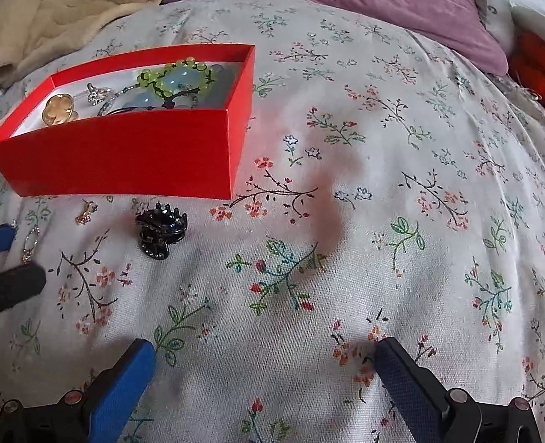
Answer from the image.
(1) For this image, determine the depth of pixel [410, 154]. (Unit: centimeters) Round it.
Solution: 17 cm
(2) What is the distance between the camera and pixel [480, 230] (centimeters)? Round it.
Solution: 14 cm
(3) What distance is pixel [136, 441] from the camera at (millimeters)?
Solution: 70 mm
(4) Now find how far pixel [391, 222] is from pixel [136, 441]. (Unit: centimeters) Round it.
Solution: 16 cm
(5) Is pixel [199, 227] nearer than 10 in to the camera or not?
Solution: yes
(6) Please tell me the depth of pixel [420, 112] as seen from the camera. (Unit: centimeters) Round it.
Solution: 20 cm
